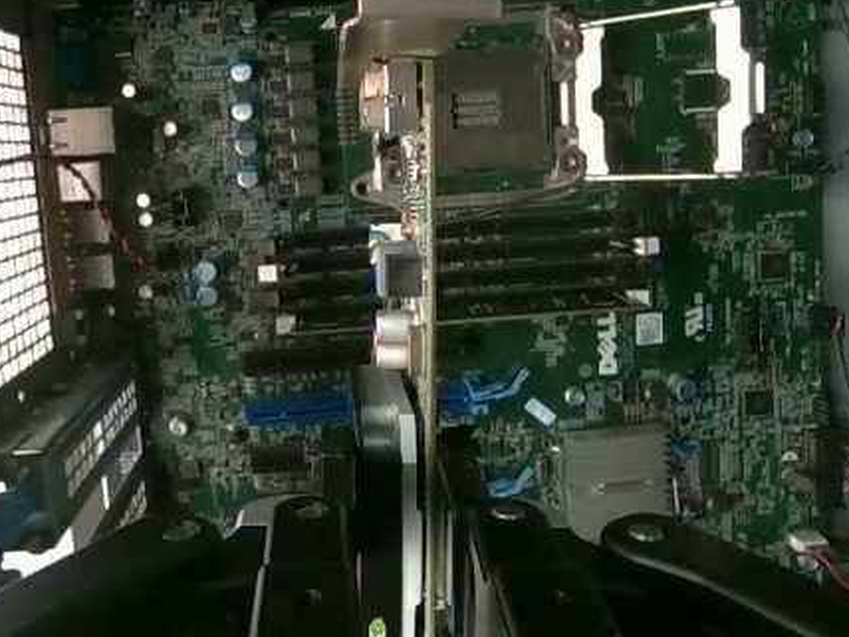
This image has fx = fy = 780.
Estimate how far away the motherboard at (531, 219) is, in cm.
32.1
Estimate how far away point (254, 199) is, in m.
0.315
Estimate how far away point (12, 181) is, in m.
0.257
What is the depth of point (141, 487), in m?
0.308
